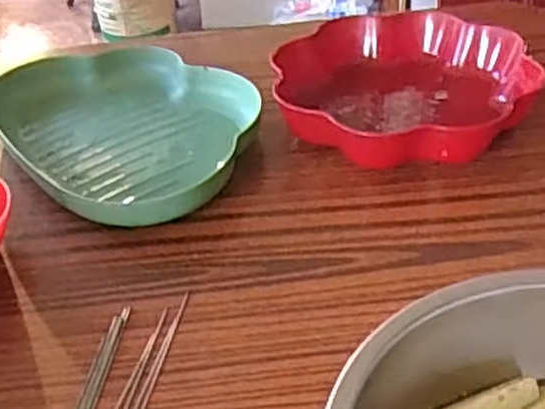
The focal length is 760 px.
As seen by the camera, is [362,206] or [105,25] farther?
[105,25]

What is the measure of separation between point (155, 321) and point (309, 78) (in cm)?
28.8

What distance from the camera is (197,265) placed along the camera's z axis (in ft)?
1.638

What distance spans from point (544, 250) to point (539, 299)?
0.093 meters

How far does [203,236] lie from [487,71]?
0.993ft

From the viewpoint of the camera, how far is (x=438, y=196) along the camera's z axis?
55.0cm

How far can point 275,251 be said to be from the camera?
0.505 metres

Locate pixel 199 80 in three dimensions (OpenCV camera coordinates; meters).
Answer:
(-0.063, -0.108, 0.661)

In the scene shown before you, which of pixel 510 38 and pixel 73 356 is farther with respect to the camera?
pixel 510 38

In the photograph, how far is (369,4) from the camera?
2.213 m

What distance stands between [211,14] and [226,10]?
0.051 m

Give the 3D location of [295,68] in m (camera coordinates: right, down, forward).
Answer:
(0.020, -0.117, 0.655)

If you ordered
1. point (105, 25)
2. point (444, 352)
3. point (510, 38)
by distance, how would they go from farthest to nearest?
point (105, 25), point (510, 38), point (444, 352)

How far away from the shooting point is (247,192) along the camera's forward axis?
22.29 inches

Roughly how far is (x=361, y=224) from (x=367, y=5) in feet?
5.916

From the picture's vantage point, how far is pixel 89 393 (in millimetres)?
417

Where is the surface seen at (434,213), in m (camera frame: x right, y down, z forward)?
(0.113, 0.007, 0.532)

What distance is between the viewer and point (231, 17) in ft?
8.228

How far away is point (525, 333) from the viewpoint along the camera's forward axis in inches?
15.74

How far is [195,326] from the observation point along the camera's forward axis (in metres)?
0.454

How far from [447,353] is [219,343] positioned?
0.133 meters

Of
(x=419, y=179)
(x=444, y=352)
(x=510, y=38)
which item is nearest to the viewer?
(x=444, y=352)

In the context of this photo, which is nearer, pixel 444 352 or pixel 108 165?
pixel 444 352
